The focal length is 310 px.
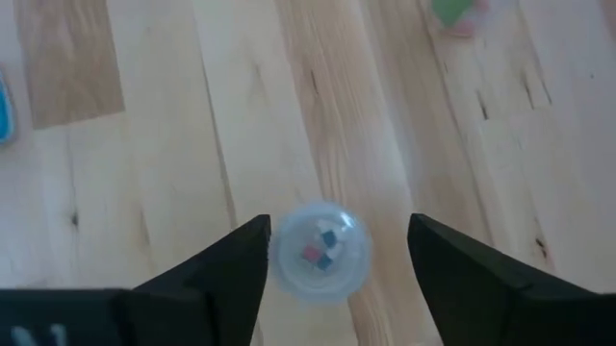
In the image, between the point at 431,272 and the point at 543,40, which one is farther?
the point at 543,40

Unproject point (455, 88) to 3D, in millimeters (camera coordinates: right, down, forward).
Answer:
(76, -46, 166)

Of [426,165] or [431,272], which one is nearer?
[431,272]

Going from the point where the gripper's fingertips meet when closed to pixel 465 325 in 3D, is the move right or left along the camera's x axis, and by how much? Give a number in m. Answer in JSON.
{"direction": "right", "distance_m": 0.026}

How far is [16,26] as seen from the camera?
0.164 metres

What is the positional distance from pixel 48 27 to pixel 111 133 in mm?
68

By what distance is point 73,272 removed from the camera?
0.496 feet

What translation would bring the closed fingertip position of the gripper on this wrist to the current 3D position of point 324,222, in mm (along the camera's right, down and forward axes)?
(-5, 5, 44)

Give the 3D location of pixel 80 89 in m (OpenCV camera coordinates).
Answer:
(-0.122, -0.045, 0.161)

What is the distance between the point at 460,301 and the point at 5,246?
0.663ft

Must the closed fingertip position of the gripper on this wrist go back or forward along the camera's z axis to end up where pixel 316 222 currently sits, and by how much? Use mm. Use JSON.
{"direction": "forward", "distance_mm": 44}

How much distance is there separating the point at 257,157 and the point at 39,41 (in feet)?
0.432

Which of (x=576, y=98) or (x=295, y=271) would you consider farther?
(x=576, y=98)

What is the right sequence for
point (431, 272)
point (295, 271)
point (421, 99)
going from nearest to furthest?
point (431, 272)
point (295, 271)
point (421, 99)

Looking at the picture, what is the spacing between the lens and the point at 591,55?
0.170 m

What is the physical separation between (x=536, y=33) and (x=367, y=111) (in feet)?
0.345

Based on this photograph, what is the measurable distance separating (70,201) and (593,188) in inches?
10.58

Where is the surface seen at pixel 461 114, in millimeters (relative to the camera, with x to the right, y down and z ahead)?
(79, -32, 164)

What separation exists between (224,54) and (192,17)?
0.028 meters

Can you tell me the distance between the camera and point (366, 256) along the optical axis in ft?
0.509

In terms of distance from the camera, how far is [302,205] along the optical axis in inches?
6.20

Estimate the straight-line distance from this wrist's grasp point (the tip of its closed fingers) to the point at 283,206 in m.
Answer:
0.054

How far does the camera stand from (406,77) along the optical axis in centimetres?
16.6

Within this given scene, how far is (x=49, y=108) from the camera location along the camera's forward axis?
6.29 inches

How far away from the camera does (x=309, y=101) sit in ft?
0.535

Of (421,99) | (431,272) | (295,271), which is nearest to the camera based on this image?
(431,272)

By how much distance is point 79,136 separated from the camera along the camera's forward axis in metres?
0.159
